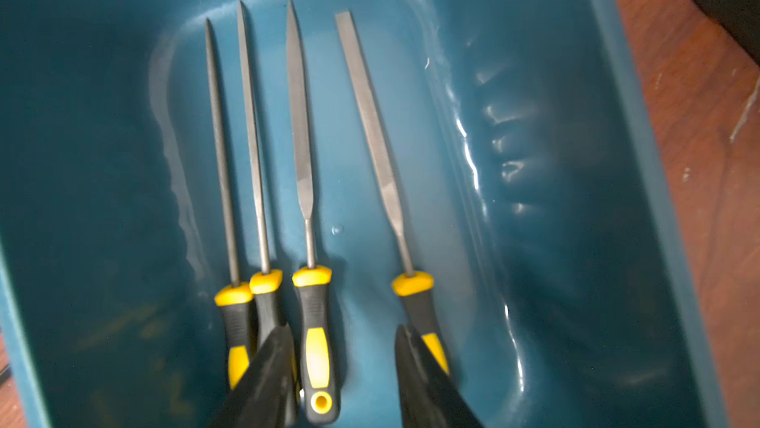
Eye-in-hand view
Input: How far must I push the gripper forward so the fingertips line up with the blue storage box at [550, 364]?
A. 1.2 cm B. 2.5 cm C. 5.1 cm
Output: A
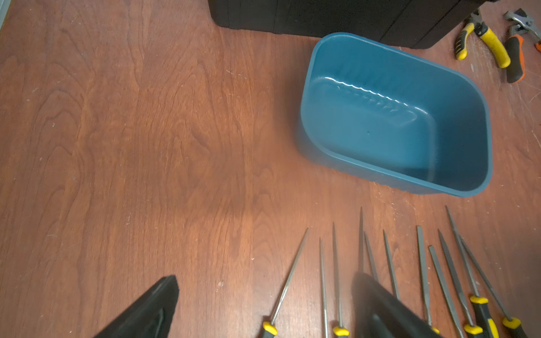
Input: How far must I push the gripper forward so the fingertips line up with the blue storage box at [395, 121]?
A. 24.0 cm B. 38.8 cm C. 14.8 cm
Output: A
